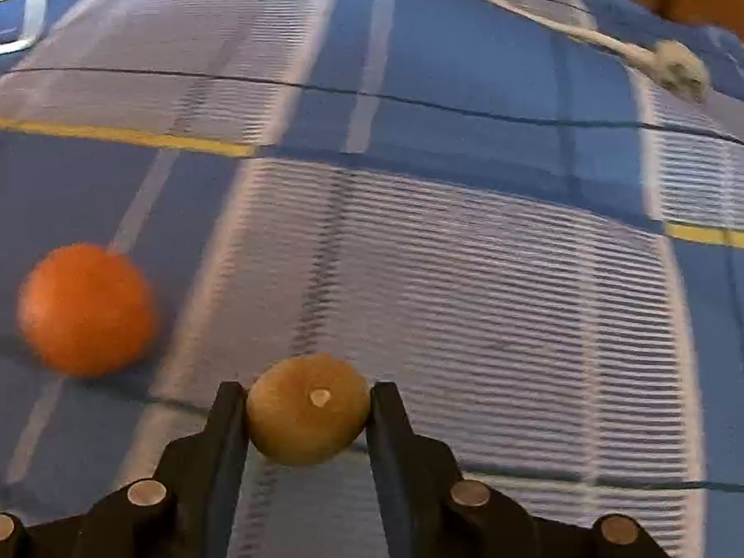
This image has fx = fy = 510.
Width across the tan fruit located at <306, 409>, please. Give it in cm. A rough figure will do. Digits only. -> 3
